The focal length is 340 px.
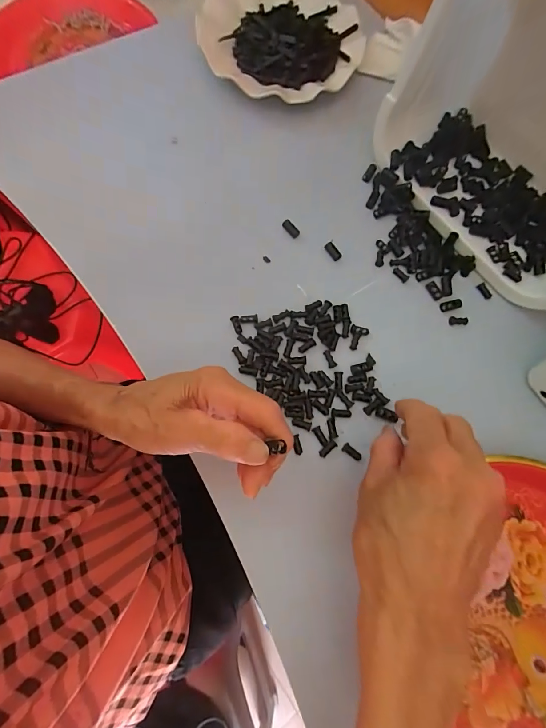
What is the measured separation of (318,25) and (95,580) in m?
0.58

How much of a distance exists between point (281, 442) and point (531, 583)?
225 millimetres

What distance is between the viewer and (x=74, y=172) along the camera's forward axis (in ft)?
1.61

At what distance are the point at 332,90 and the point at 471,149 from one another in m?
0.16

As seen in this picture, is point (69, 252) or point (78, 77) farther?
point (69, 252)

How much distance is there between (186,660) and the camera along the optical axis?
0.37m

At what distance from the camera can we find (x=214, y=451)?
7.95 inches

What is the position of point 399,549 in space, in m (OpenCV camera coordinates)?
(0.061, 0.090, 0.165)

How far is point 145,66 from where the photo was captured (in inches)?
15.12

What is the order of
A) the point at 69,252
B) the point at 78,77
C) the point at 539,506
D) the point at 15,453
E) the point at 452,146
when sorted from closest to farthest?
the point at 15,453
the point at 539,506
the point at 452,146
the point at 78,77
the point at 69,252

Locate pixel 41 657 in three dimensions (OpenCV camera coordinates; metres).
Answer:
(-0.123, 0.156, 0.181)

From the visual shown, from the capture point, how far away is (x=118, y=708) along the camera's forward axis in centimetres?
30.7

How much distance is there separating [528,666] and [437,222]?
365mm

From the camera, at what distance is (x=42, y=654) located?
18.2 cm

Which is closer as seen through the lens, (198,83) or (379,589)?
(379,589)

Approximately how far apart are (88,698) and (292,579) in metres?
0.15

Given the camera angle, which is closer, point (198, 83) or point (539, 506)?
point (539, 506)

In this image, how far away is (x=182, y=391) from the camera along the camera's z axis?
0.21m

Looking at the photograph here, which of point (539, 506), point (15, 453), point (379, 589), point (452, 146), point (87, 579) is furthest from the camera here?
point (452, 146)

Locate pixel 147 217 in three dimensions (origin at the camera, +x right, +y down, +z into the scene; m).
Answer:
(-0.203, -0.237, 0.550)

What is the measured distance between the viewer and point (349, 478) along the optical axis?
281 millimetres

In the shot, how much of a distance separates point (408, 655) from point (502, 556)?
0.16 meters

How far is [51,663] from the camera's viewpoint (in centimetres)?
17.9
